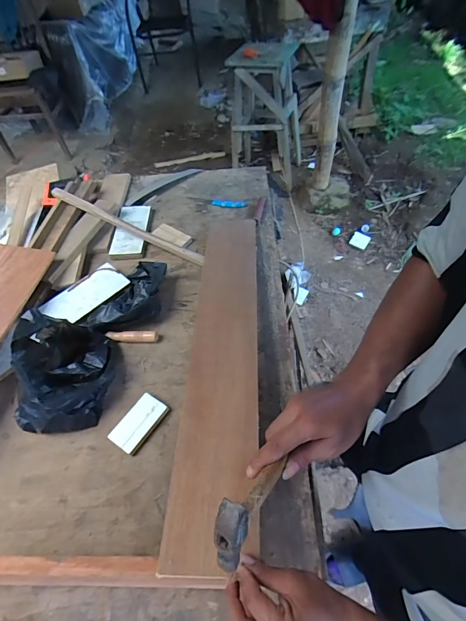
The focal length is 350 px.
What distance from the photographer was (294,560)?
51.5 centimetres

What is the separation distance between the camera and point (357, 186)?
219.5cm

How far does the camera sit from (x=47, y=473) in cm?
61.5

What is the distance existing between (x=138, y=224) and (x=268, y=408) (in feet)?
2.022

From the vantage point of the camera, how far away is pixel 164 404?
2.173ft

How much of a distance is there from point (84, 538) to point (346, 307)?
1485 millimetres

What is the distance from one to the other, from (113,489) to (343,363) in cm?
121.2

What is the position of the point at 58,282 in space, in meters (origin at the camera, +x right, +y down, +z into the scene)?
(-0.420, -0.067, 0.853)

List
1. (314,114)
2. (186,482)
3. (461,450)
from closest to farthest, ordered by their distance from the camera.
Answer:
(461,450) < (186,482) < (314,114)

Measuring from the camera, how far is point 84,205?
932 mm

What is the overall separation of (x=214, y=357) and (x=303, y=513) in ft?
0.930

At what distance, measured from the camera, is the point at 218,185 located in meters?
1.063

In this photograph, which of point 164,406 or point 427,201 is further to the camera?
point 427,201

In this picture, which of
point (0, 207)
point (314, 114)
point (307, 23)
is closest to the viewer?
point (0, 207)

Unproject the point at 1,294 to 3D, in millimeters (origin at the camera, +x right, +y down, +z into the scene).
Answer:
(-486, -33, 743)

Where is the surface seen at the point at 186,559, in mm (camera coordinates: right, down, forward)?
(-56, 302, 429)

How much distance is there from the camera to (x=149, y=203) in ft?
3.376

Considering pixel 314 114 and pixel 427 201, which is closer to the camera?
pixel 427 201

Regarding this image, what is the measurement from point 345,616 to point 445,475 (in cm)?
18.9

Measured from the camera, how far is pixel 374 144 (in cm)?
234.2

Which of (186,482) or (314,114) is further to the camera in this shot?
(314,114)

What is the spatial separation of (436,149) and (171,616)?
2666 mm

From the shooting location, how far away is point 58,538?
55.5 cm
